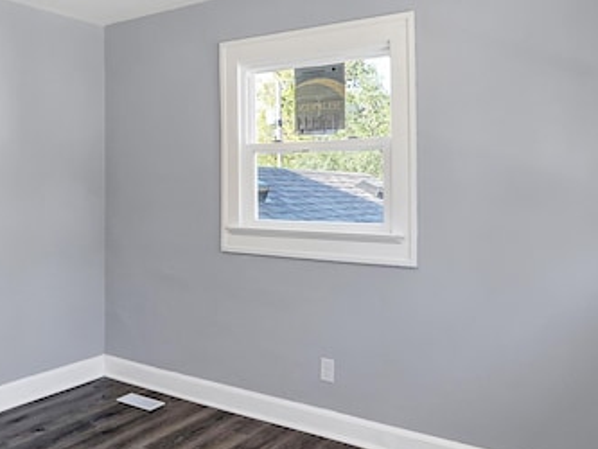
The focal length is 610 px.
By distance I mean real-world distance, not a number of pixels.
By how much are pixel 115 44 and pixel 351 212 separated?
2070mm

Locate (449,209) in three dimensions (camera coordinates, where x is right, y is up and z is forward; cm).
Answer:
(70, 7, 297)

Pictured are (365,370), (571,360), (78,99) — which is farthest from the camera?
(78,99)

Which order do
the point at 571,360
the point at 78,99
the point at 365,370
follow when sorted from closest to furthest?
the point at 571,360 < the point at 365,370 < the point at 78,99

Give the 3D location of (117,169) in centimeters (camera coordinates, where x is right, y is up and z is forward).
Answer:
(-126, 38, 408)

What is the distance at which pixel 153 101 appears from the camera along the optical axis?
3903mm

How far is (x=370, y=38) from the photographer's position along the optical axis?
3116mm

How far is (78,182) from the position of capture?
3.97 meters

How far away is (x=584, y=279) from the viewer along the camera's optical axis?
106 inches

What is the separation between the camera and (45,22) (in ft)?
12.2

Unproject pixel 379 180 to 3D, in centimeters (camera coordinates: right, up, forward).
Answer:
(41, 23, 322)

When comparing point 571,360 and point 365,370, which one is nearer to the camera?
point 571,360

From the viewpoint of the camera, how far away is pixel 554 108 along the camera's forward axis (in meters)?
2.73

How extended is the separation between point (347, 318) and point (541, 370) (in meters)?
0.94

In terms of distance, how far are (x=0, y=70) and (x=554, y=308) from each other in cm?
322

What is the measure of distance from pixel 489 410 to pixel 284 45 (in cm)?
213

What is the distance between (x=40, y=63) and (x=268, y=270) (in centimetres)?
196

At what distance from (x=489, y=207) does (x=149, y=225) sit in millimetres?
2144

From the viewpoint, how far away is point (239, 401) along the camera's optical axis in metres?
3.64

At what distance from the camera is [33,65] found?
143 inches

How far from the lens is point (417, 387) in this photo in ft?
10.2

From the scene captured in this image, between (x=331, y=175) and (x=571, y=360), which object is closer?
(x=571, y=360)
